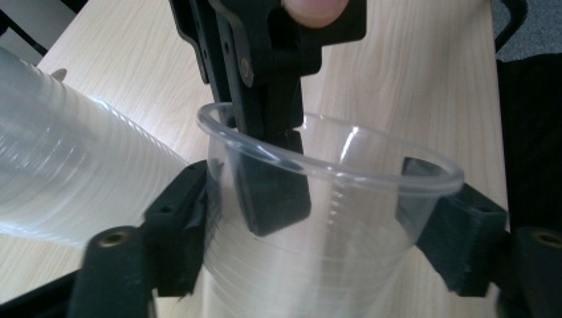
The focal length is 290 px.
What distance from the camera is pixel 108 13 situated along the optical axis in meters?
0.45

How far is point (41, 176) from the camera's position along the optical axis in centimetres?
10.9

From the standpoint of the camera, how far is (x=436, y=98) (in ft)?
0.59

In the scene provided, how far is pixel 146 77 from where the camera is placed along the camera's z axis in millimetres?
317

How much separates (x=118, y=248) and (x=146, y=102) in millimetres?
268

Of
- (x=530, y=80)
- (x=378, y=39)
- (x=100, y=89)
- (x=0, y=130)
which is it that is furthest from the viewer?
(x=100, y=89)

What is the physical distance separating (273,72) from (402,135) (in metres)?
0.13

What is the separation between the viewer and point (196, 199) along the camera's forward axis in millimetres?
79

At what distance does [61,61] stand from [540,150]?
563mm

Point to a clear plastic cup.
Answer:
[325,225]

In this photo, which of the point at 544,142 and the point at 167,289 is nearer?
the point at 167,289

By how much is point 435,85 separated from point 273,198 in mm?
166

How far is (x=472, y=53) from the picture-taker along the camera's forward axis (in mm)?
184

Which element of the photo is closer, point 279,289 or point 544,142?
point 279,289

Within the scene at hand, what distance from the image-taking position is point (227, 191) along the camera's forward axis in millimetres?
67

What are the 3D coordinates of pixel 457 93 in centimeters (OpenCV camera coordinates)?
(10.8, -4.0, 17.5)

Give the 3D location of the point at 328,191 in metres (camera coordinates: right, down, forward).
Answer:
(0.010, 0.007, 0.060)

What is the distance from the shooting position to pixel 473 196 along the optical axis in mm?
75
